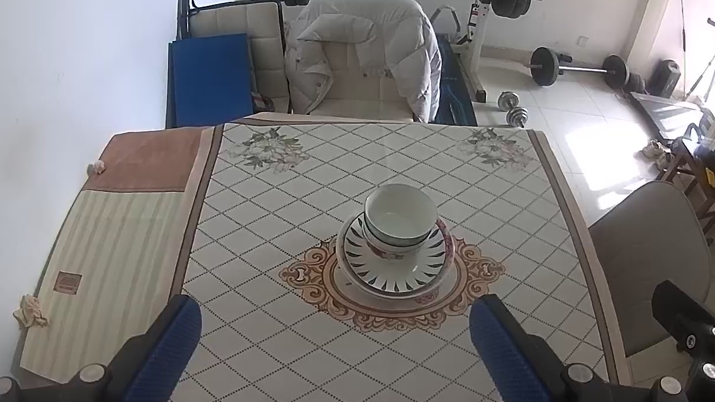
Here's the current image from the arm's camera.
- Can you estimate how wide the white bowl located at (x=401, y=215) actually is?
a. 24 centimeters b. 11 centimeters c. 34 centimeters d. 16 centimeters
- b
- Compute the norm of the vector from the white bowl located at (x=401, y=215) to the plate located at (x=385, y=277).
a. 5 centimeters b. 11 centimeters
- b
